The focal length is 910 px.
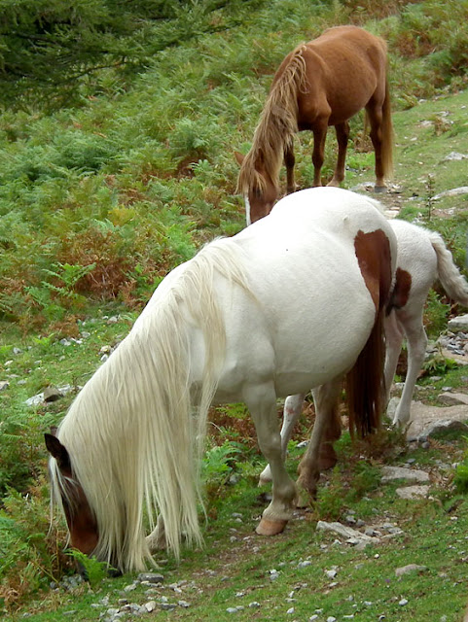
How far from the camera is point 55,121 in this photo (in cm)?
1460

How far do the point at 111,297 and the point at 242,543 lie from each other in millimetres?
4106

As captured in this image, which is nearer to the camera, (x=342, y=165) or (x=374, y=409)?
(x=374, y=409)

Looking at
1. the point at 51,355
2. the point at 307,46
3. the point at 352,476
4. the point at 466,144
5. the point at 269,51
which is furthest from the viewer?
the point at 269,51

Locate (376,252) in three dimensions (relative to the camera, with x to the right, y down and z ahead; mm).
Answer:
(795, -329, 5090)

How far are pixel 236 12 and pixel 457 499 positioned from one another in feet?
45.5

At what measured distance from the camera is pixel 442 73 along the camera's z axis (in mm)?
14211

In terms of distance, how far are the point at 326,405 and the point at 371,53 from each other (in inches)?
241

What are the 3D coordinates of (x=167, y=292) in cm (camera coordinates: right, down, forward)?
(-32, -9, 438)

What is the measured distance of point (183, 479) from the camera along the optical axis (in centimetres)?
424

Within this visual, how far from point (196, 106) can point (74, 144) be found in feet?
6.01

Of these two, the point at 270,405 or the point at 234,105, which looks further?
the point at 234,105

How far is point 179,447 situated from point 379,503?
1.23m

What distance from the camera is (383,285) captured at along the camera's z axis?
17.1ft

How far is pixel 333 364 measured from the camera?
4.75 meters

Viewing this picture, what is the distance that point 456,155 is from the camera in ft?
35.5

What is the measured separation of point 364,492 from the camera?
4.93 metres

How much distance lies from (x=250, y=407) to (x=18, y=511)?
144 centimetres

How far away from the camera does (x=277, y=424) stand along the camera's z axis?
15.0 ft

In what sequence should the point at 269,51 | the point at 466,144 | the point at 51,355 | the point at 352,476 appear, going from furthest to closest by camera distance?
the point at 269,51
the point at 466,144
the point at 51,355
the point at 352,476

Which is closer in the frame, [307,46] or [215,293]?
[215,293]

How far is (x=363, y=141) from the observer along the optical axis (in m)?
11.8

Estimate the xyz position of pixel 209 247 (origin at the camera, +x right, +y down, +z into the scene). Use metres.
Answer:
(-0.12, -0.32, 4.62)
